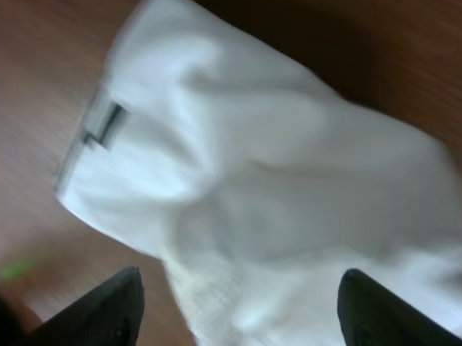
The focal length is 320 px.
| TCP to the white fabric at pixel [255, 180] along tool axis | 5.6 centimetres. |
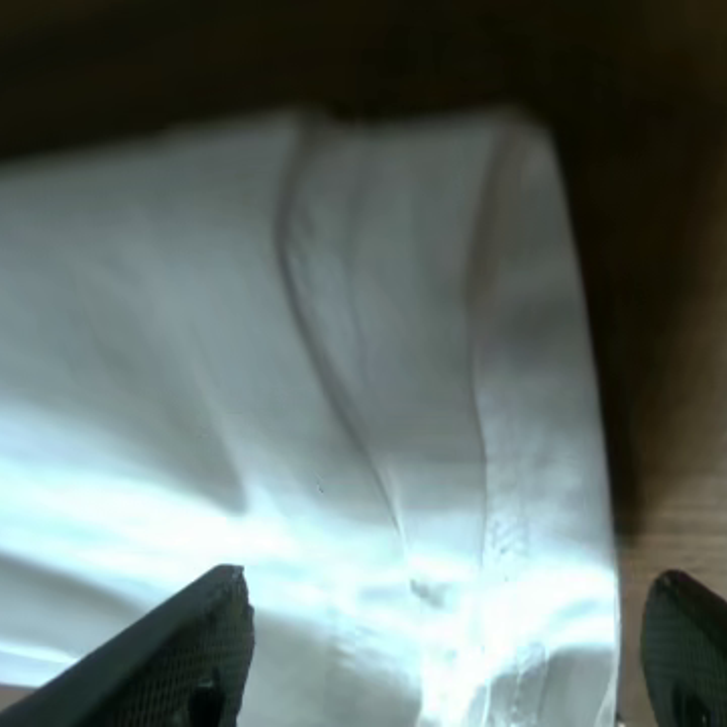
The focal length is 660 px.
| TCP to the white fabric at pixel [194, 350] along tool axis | 2.8 centimetres. |
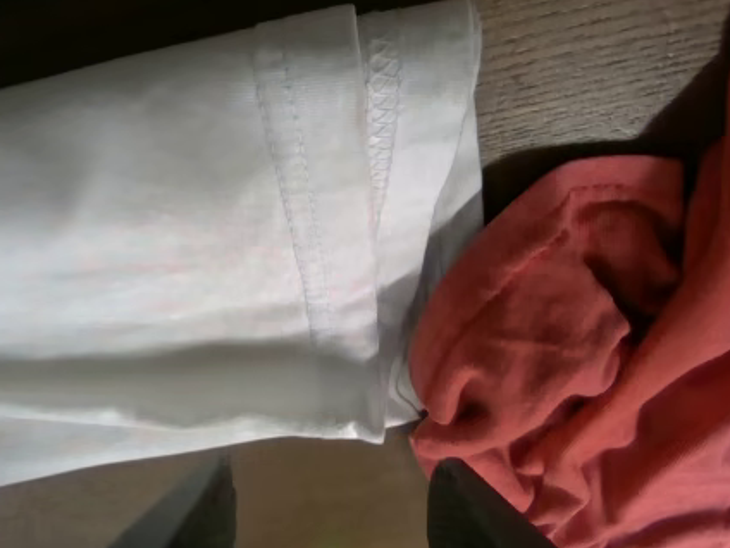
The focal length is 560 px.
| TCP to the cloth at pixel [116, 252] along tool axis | 4.9 centimetres. |
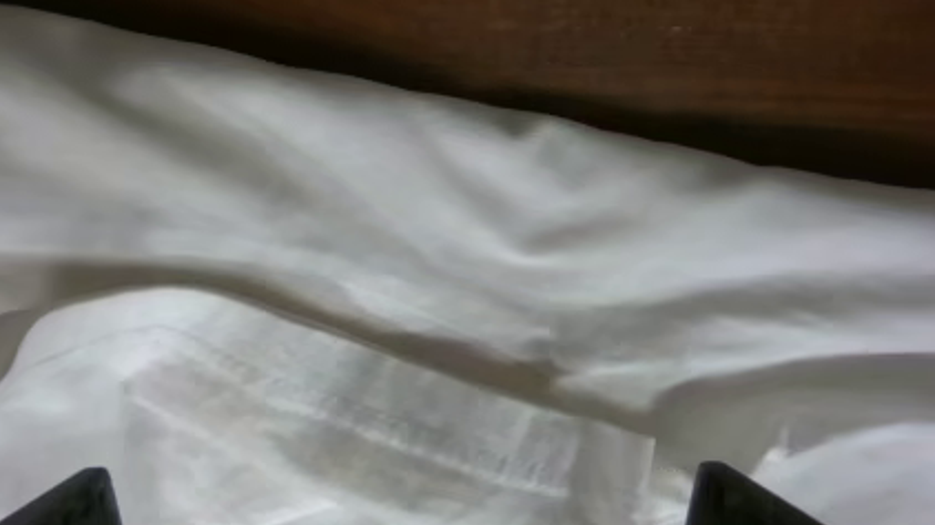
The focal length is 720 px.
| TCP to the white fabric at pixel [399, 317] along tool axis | 9.0 centimetres. |
